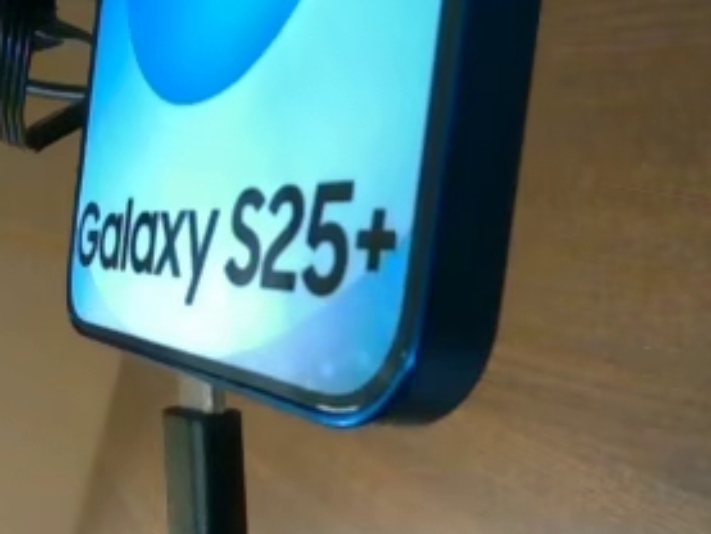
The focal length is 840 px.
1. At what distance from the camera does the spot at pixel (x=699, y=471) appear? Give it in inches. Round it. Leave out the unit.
12
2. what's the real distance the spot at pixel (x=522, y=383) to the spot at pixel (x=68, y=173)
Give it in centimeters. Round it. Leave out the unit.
58
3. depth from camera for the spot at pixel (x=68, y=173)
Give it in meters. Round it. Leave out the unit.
0.81
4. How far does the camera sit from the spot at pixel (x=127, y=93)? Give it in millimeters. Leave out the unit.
105
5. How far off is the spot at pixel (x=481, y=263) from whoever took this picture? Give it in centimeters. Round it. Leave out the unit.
6
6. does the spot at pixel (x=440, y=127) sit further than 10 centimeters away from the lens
No
